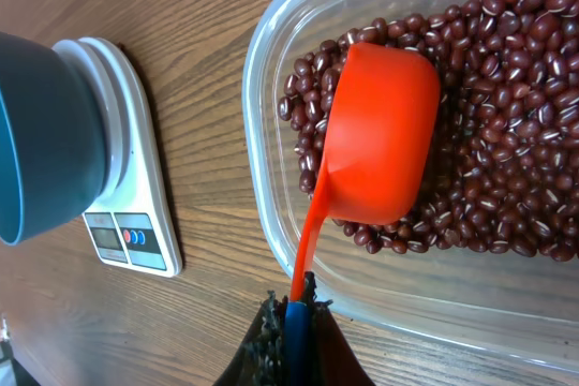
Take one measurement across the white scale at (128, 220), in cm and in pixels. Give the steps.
Actual size ~ 21.3 cm
Opposite edges: (89, 37), (139, 270)
Size in the image = sqrt((139 - 89)**2 + (270 - 37)**2) = 238 px
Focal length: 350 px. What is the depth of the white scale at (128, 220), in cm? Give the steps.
Distance = focal length * actual size / size in the image = 350 * 21.3 / 238 = 31.3 cm
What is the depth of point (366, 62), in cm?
11.1
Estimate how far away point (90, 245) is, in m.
0.44
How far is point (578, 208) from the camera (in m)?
0.11
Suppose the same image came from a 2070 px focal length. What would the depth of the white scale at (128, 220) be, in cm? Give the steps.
Distance = focal length * actual size / size in the image = 2070 * 21.3 / 238 = 185.3 cm
